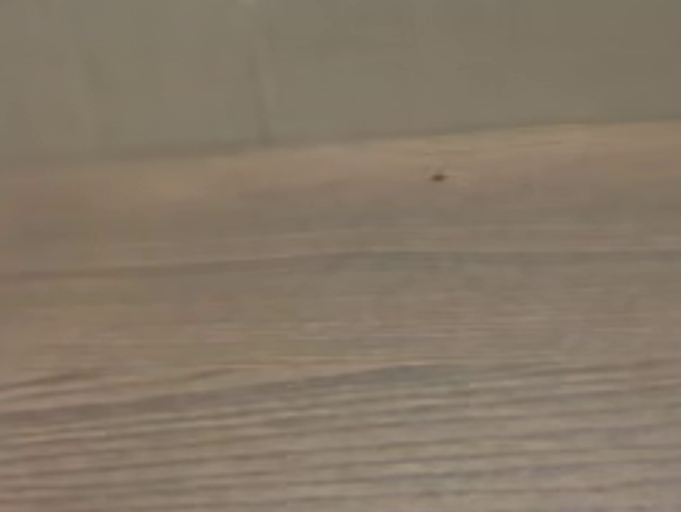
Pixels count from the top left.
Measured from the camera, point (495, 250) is 19.4 in away.
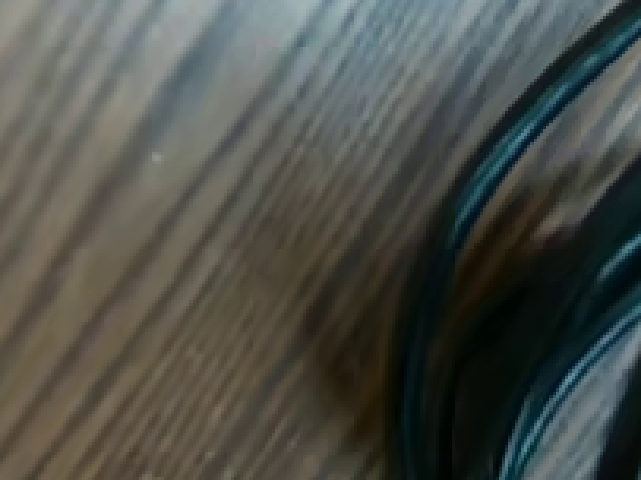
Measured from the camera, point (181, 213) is 6.0 in away.
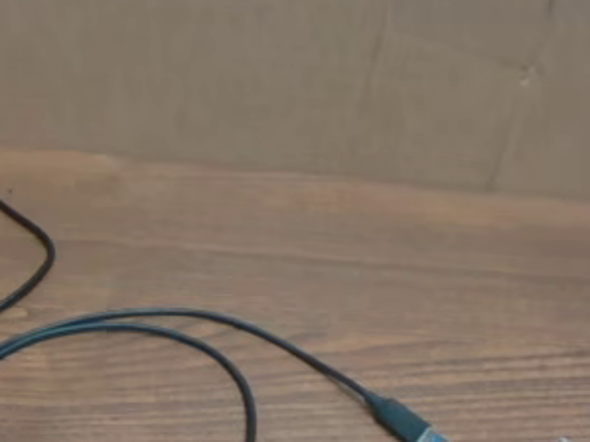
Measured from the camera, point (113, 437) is 12.0 in away.
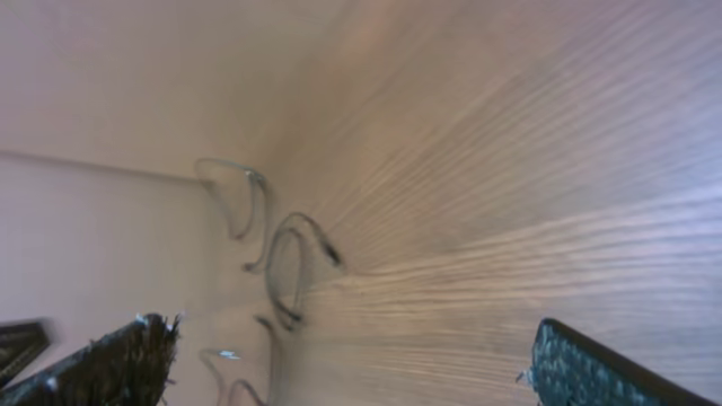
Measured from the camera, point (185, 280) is 40.6 in away.
